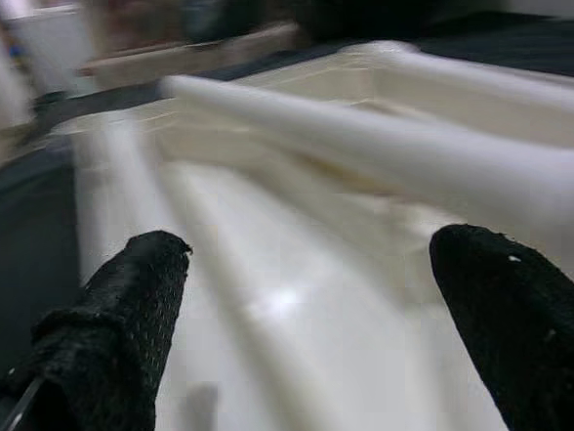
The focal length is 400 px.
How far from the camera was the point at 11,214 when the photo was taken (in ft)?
1.072

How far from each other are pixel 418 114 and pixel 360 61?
8.8 centimetres

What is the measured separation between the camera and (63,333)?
0.199 ft

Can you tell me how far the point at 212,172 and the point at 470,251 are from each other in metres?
0.242

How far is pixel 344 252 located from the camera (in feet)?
0.691

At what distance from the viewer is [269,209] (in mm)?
254

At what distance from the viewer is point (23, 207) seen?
0.334 meters

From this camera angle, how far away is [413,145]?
0.151 m

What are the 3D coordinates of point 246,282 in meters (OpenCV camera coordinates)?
(-0.020, 0.034, 0.202)

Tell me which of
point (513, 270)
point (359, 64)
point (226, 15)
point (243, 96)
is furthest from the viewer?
point (226, 15)

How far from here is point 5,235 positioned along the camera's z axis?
11.75 inches

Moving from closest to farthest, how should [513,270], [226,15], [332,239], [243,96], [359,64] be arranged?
[513,270] → [332,239] → [243,96] → [359,64] → [226,15]

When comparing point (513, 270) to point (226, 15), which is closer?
point (513, 270)

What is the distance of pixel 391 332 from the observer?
0.536 feet

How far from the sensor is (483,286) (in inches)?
3.15

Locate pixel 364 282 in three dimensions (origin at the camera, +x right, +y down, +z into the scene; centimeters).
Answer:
(3.7, 3.2, 19.1)

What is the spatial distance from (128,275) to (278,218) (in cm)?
17.1

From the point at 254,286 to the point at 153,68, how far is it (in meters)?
0.875

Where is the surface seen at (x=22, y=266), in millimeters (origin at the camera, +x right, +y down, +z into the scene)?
(-171, 33, 259)

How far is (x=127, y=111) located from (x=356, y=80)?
215 mm

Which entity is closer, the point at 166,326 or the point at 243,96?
the point at 166,326

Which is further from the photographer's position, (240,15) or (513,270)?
(240,15)

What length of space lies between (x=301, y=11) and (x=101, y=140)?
0.601m
